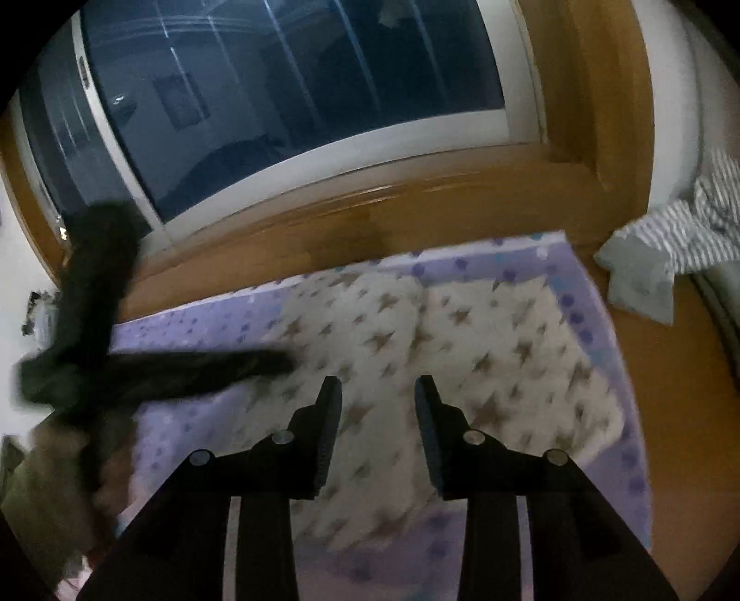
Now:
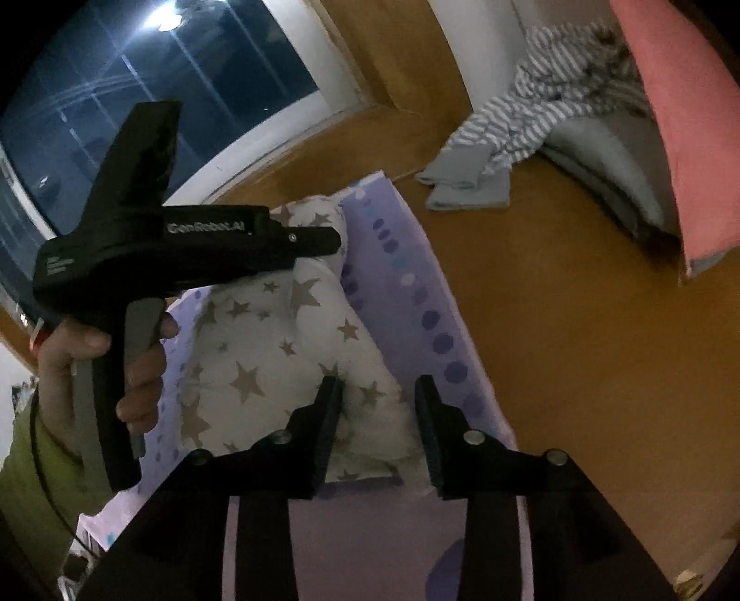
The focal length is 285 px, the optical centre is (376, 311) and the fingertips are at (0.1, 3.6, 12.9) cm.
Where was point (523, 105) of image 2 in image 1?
[696, 226]
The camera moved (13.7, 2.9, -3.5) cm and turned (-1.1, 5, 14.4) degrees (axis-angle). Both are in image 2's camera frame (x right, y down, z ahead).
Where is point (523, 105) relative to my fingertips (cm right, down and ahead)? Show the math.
Match in image 1: (696, 226)
Lens distortion: too large to triangulate
Depth by eye ~ 17.4 cm
Right of the camera ~ 12.9 cm
Down from the camera ~ -18.0 cm
Offset = (right, down, depth) - fingertips = (12.9, -18.0, 17.4) - (0.1, 3.6, 12.9) = (12.8, -21.6, 4.5) cm
Between the fingers? no
